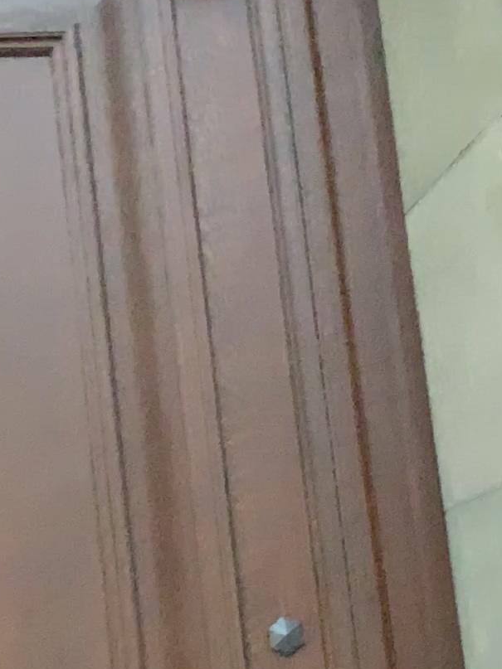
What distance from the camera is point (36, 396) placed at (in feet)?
6.95

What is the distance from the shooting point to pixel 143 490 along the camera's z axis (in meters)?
2.09

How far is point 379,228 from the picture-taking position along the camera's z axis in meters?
2.25

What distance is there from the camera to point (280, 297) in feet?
7.24

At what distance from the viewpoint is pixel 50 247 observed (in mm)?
2188

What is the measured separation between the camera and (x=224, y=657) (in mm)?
2050

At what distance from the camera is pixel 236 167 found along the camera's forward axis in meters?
2.26

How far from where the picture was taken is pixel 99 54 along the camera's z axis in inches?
90.2

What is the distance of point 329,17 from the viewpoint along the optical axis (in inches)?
91.7
